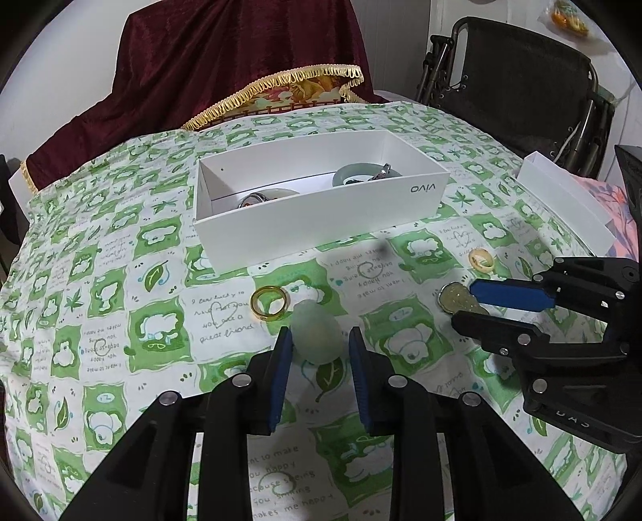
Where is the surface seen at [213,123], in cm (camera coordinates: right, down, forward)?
(-20.2, -27.8, 36.6)

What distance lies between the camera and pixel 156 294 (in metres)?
0.137

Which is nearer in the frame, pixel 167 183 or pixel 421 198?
pixel 421 198

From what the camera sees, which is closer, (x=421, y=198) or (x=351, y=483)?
(x=351, y=483)

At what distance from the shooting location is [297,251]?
0.166m

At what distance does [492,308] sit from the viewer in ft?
0.451

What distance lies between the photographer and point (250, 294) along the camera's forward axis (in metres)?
0.144

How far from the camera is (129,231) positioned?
0.176m

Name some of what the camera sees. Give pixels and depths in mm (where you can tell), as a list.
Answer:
- green-and-white patterned cloth [120,281]: 142 mm
- white box lid [569,196]
- white vivo box [321,219]: 153 mm
- gold ring [269,301]
- black folding chair [521,80]
- pale green jade stone [316,334]: 126 mm

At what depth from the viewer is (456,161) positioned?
0.274 meters

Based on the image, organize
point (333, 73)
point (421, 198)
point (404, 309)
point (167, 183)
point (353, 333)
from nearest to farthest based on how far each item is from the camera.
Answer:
1. point (353, 333)
2. point (404, 309)
3. point (421, 198)
4. point (167, 183)
5. point (333, 73)

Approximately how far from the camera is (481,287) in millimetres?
138

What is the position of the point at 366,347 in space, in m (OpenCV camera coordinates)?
(0.024, 0.040, 0.125)

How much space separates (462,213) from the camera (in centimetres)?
20.1

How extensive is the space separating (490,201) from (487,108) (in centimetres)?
57.7

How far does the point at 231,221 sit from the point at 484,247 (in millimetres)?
192

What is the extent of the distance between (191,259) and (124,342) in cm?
7.7

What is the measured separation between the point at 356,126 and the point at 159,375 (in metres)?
0.385
